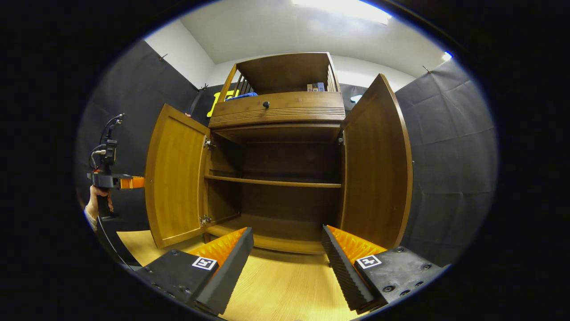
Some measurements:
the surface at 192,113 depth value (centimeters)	110.4
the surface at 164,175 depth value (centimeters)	33.6
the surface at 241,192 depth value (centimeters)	86.5
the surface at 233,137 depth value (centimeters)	66.6
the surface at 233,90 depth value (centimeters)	112.1
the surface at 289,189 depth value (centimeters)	84.5
